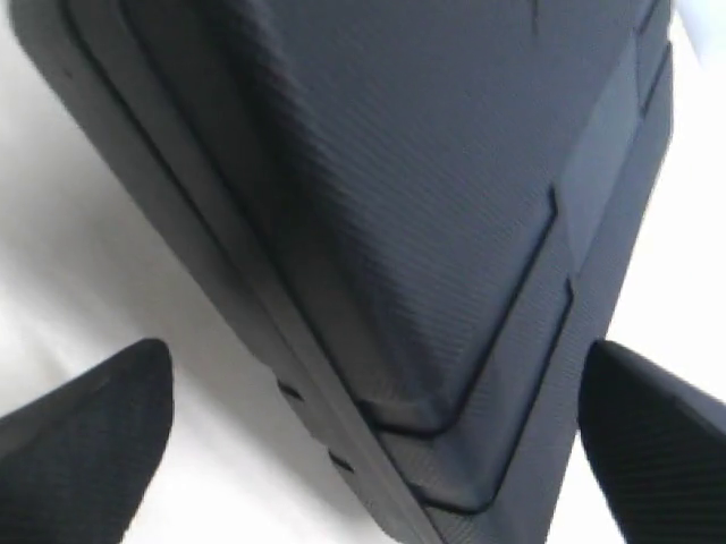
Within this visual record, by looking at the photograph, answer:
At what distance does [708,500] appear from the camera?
3.12 inches

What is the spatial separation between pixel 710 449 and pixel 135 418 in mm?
93

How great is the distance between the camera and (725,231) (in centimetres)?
46.7

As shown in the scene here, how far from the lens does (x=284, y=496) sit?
0.619 feet

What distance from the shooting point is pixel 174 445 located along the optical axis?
168mm

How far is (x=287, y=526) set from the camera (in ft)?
0.617

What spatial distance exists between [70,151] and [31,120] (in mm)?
12

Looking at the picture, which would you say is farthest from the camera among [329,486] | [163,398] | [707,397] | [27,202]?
[329,486]

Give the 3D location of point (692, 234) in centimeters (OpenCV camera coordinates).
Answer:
(25.0, -1.2, 42.7)

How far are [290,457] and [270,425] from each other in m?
0.014

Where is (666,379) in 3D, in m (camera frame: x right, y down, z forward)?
(0.053, 0.023, 0.099)

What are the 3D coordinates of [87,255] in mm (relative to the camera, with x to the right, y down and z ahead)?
(-79, 2, 162)

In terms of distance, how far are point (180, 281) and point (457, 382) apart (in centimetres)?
10.5

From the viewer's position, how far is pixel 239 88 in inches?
2.77

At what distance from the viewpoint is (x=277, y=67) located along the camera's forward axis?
70 mm

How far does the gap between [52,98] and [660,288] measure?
14.62 inches

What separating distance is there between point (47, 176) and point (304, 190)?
11.4cm

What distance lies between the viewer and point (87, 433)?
0.087 metres

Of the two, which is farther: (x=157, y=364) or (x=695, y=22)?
(x=695, y=22)

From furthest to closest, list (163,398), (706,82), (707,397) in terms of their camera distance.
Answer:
(706,82) > (163,398) > (707,397)

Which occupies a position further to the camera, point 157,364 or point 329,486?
point 329,486

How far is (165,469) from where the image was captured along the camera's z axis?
0.165m

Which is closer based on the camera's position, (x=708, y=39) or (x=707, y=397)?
(x=707, y=397)
